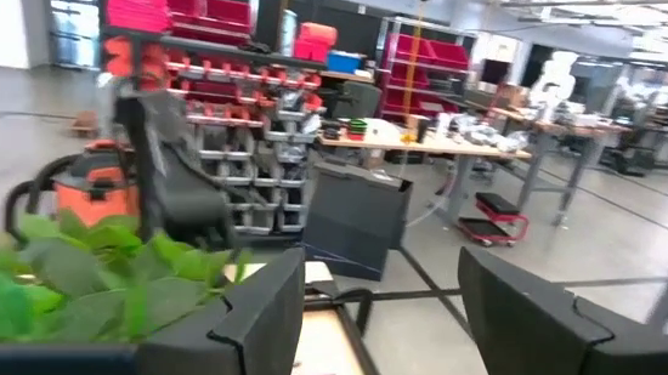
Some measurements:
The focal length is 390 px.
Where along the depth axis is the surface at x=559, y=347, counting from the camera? Approximately 6.2 centimeters.
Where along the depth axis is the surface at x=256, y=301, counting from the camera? Approximately 7.1 centimeters.
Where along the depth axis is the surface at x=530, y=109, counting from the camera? Approximately 351.6 centimeters.
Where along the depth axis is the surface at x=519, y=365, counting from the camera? Approximately 7.4 centimeters.
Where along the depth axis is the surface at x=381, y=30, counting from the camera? Approximately 515.9 centimeters.
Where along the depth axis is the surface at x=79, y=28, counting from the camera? Approximately 534.2 centimeters.
